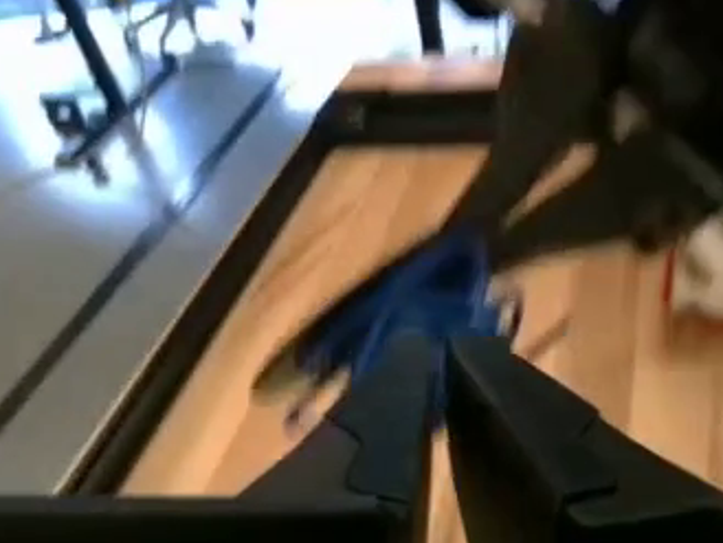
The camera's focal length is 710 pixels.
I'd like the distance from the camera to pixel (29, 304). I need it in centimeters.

around 207.3 centimeters

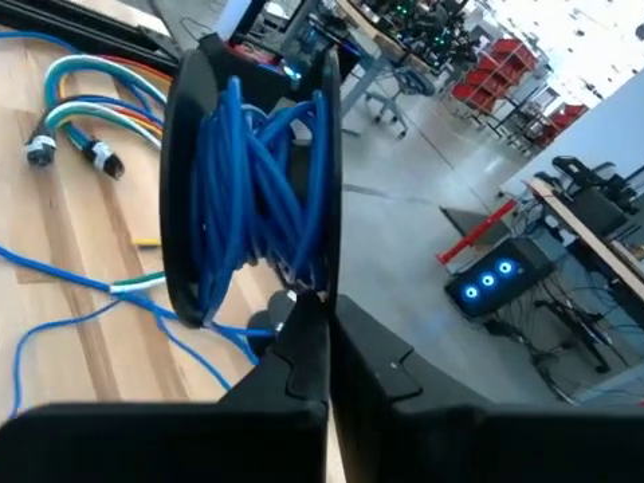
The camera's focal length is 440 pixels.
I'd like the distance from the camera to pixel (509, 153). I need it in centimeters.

around 600.4 centimeters

